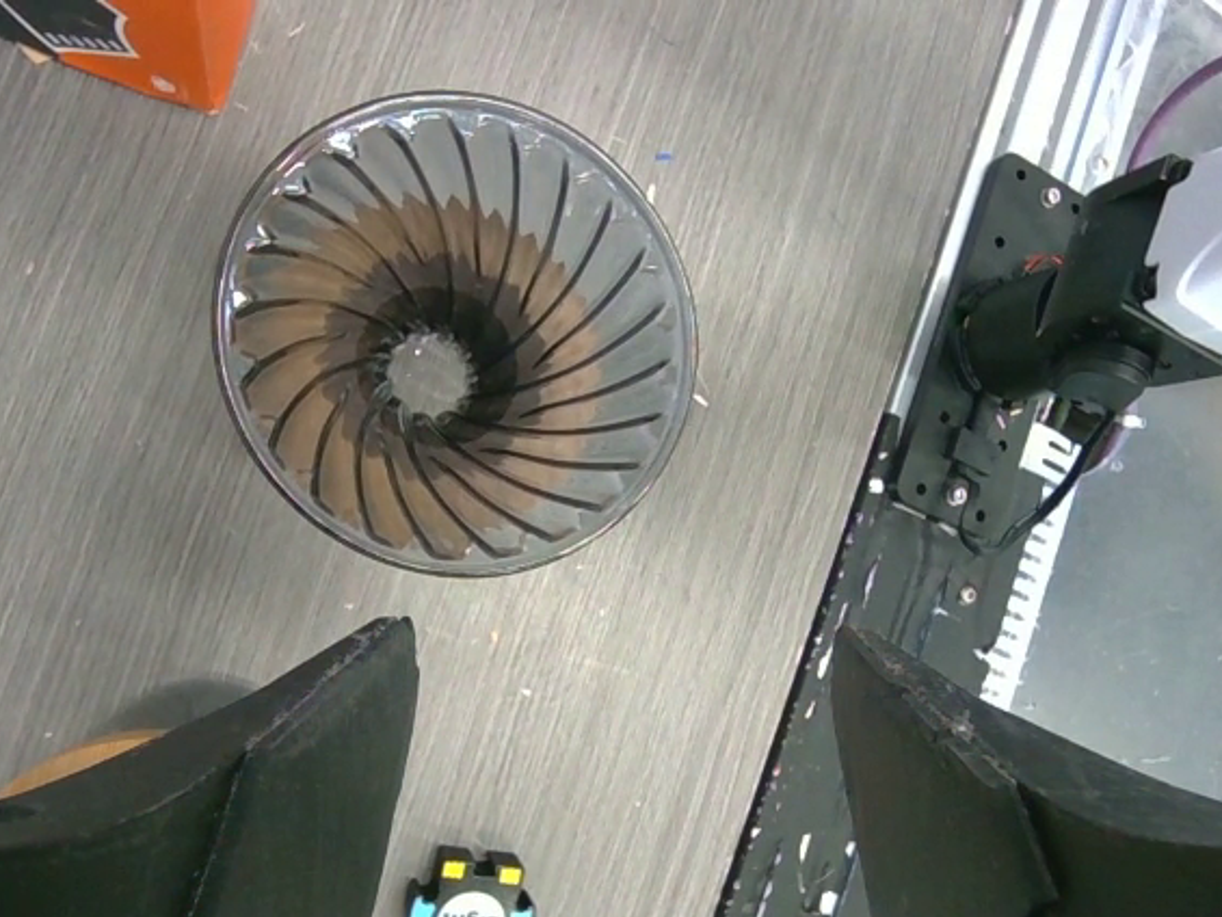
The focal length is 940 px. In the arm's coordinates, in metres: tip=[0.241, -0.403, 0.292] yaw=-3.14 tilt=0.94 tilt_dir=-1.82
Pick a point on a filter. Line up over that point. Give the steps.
Filter: at (455, 301)
Going straight down, the gripper lands at: (425, 583)
Error right in the picture ≈ -0.009 m (measured parallel to the ground, though from here the point appears right of the landing spot)
Error up in the picture ≈ 0.085 m
Picture right, in the arm's axes = (cos(yaw), sin(yaw)) = (cos(-3.14), sin(-3.14)) = (-1.000, -0.002)
Picture up, in the arm's axes = (-sin(yaw), cos(yaw)) = (0.002, -1.000)
Move = error right × picture right + error up × picture up = -0.009 × (-1.000, -0.002) + 0.085 × (0.002, -1.000) = (0.009, -0.085) m
New position = tip + move = (0.241, -0.403) + (0.009, -0.085) = (0.250, -0.488) m
Distance to move = √(0.009² + (-0.085)²) = 0.085 m
Lined up before moving (within 0.02 m)? 0.085 ≥ 0.02, so no
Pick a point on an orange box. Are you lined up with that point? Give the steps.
Orange box: at (161, 44)
Going straight down, the gripper lands at: (425, 583)
Error right in the picture ≈ -0.101 m
Error up in the picture ≈ 0.190 m
Picture right, in the arm's axes = (cos(yaw), sin(yaw)) = (cos(-3.14), sin(-3.14)) = (-1.000, -0.002)
Picture up, in the arm's axes = (-sin(yaw), cos(yaw)) = (0.002, -1.000)
Move = error right × picture right + error up × picture up = -0.101 × (-1.000, -0.002) + 0.190 × (0.002, -1.000) = (0.101, -0.190) m
New position = tip + move = (0.241, -0.403) + (0.101, -0.190) = (0.342, -0.593) m
Distance to move = √(0.101² + (-0.190)²) = 0.215 m
Lined up (within 0.02 m)? 0.215 ≥ 0.02, so no
